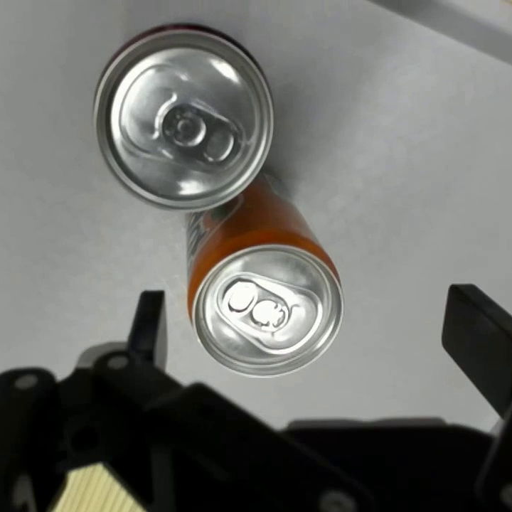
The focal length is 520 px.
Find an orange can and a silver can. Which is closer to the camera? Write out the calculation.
Orange can: at (264, 290), depth ≈ 18.1 cm
Silver can: at (183, 109), depth ≈ 15.4 cm
Compare the depths: 15.4 < 18.1
Closer to the camera: silver can
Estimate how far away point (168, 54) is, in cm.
14.9
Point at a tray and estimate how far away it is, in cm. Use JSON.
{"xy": [464, 157], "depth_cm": 27.0}
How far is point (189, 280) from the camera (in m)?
0.193
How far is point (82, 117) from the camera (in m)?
0.254
